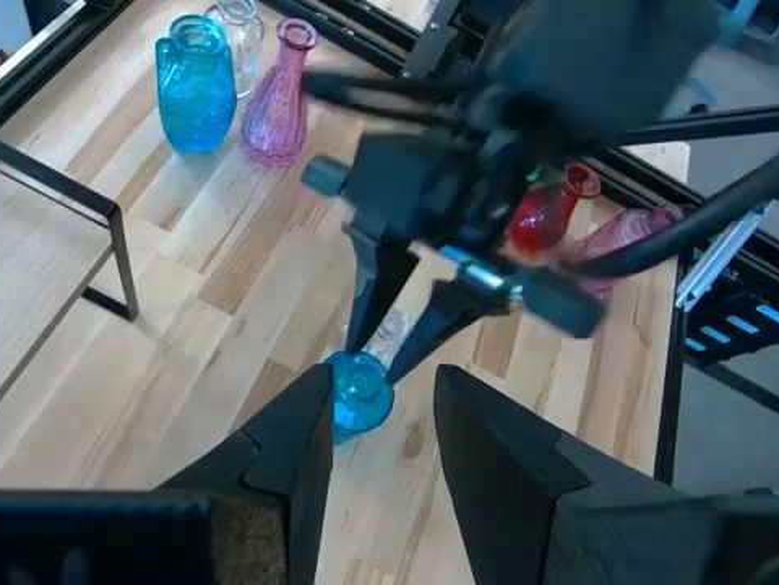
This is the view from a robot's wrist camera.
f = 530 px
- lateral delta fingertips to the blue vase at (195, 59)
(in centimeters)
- left: 13.7 centimeters
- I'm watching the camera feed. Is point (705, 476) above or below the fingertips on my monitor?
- below
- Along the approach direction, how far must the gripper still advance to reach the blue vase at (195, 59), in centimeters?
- 38.7 centimeters
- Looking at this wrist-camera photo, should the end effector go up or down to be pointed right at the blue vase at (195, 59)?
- up
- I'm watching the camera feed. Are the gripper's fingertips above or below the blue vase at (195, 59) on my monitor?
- below
